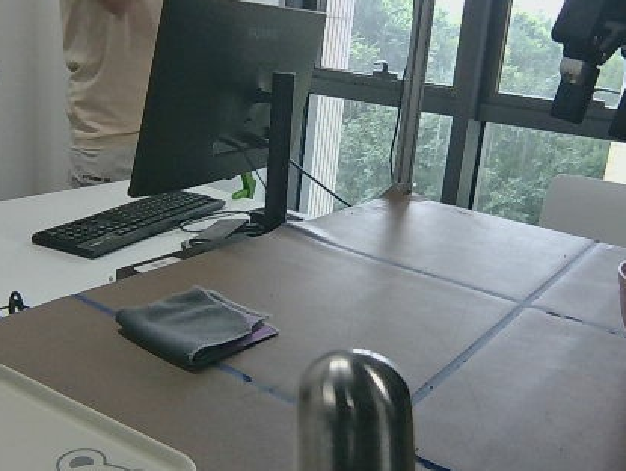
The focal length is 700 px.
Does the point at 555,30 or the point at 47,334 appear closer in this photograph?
the point at 555,30

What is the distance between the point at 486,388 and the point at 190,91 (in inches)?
26.25

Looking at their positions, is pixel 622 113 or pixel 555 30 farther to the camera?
pixel 622 113

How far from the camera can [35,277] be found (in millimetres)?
1108

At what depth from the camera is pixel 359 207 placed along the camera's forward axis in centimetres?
132.1

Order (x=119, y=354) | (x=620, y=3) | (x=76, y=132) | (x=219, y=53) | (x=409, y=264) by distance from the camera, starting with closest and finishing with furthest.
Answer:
(x=620, y=3), (x=119, y=354), (x=409, y=264), (x=219, y=53), (x=76, y=132)

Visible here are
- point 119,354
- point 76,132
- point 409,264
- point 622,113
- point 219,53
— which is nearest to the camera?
point 622,113

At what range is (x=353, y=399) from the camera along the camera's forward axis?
0.120m

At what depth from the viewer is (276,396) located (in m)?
0.643

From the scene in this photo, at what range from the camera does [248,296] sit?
855 mm

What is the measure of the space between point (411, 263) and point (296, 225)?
0.216 m

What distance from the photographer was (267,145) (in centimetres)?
125.1

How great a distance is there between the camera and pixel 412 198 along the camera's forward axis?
1.422 meters

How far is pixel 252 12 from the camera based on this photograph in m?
1.185

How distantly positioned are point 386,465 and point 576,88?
379mm

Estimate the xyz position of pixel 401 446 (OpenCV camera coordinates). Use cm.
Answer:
(1.5, 3.5, 12.0)

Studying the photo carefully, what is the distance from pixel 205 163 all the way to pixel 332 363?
43.94 inches

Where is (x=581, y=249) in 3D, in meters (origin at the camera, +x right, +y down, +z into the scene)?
(0.450, 0.024, 1.186)

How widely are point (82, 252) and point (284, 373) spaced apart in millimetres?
656

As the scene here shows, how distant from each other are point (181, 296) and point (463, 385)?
1.043 ft

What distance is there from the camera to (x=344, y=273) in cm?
96.3

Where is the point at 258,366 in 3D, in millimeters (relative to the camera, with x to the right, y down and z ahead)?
(-53, 127, 692)

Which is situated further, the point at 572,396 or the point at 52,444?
the point at 572,396
